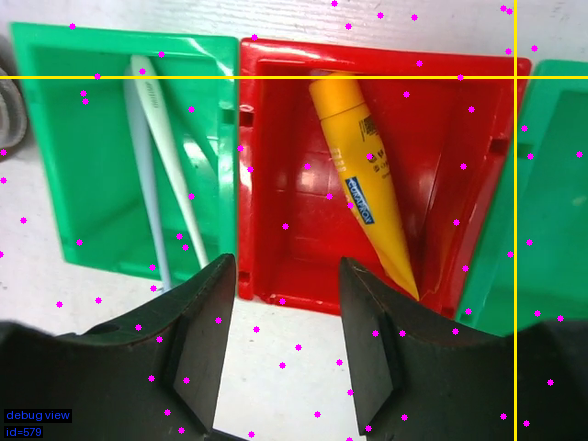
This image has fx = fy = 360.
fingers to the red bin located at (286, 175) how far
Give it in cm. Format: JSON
{"value_cm": 10.8}

